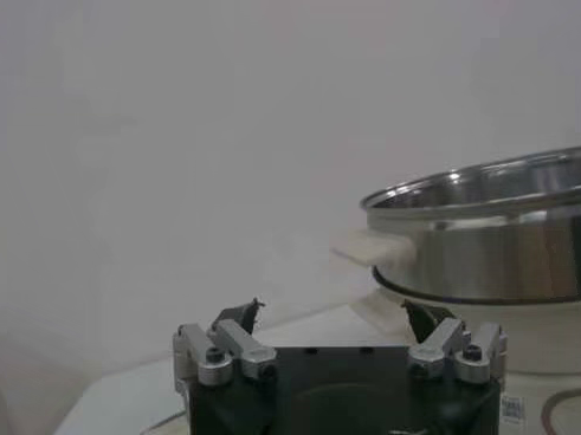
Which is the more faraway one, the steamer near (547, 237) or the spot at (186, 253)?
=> Ranking the steamer near (547, 237) and the spot at (186, 253) by depth, the farther comes out as the spot at (186, 253).
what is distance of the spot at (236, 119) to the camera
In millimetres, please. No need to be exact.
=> Along the camera's viewing axis, the spot at (236, 119) is 660 mm out.
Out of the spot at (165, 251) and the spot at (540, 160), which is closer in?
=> For the spot at (165, 251) versus the spot at (540, 160), closer to the camera is the spot at (540, 160).
